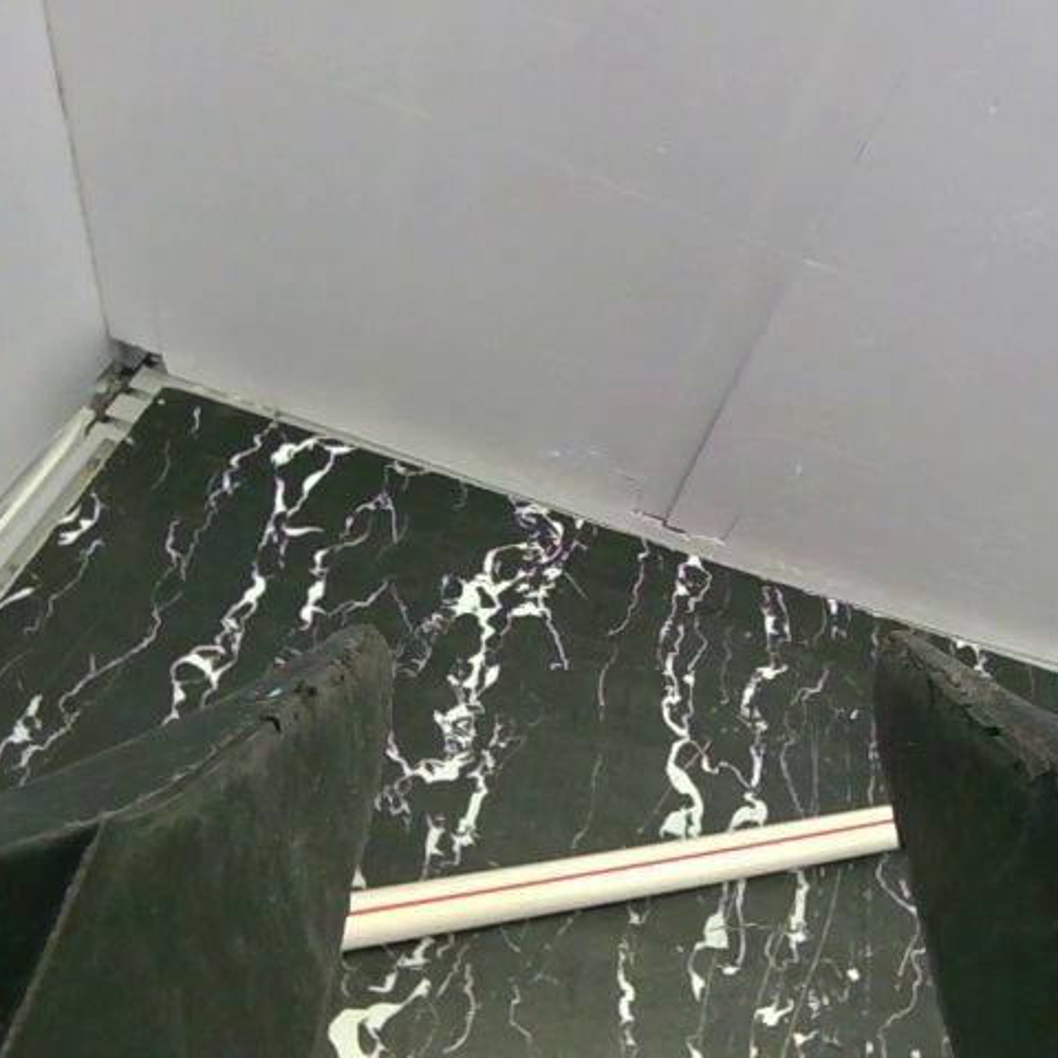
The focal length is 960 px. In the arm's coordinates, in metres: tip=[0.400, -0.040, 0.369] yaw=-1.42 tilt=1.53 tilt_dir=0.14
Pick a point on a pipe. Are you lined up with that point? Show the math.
Pipe: at (424, 909)
Spot straight below the gripper: (412, 1049)
Error right in the picture ≈ -0.004 m
Error up in the picture ≈ 0.055 m
Picture right, in the arm's axes = (cos(yaw), sin(yaw)) = (cos(-1.42), sin(-1.42)) = (0.150, -0.989)
Picture up, in the arm's axes = (-sin(yaw), cos(yaw)) = (0.989, 0.150)
Move = error right × picture right + error up × picture up = -0.004 × (0.150, -0.989) + 0.055 × (0.989, 0.150) = (0.054, 0.012) m
Goal = tip + move = (0.400, -0.040) + (0.054, 0.012) = (0.454, -0.028) m
Distance to move = √(0.054² + 0.012²) = 0.055 m
Lined up (within 0.02 m)? 0.055 ≥ 0.02, so no
